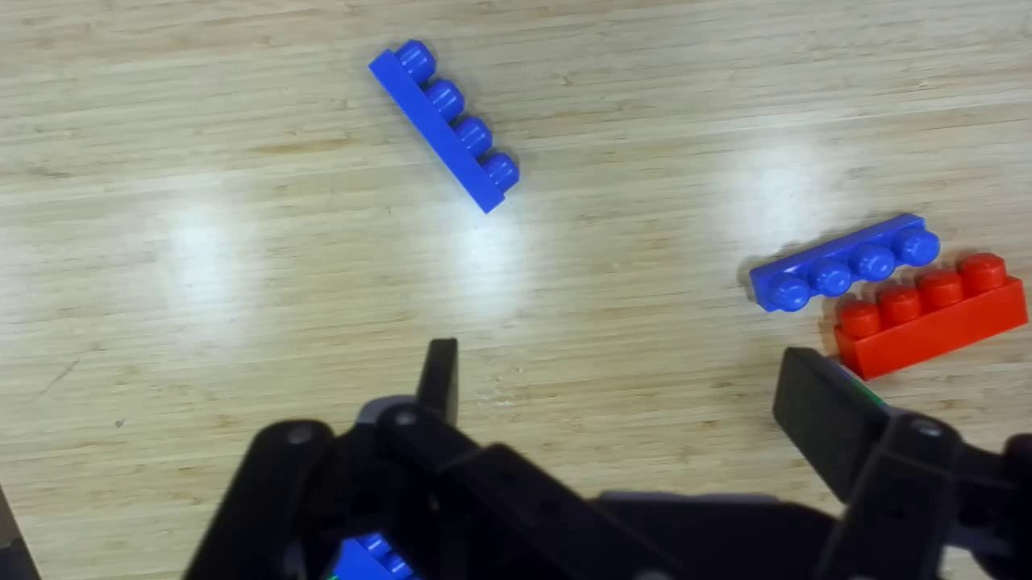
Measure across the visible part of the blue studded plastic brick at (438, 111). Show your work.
True size: about 12.1 cm
Endpoints: (393, 51), (503, 196)
Size in the image = sqrt((503 - 393)^2 + (196 - 51)^2) = 182 px
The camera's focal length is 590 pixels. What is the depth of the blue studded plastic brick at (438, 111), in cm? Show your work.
Distance = focal length * true size / size in the image = 590 * 12.1 / 182 = 39.2 cm
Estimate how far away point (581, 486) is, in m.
0.54
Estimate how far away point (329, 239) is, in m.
0.46
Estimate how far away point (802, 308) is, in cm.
45.0
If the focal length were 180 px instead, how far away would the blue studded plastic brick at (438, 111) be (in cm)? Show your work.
Distance = focal length * true size / size in the image = 180 * 12.1 / 182 = 12.0 cm
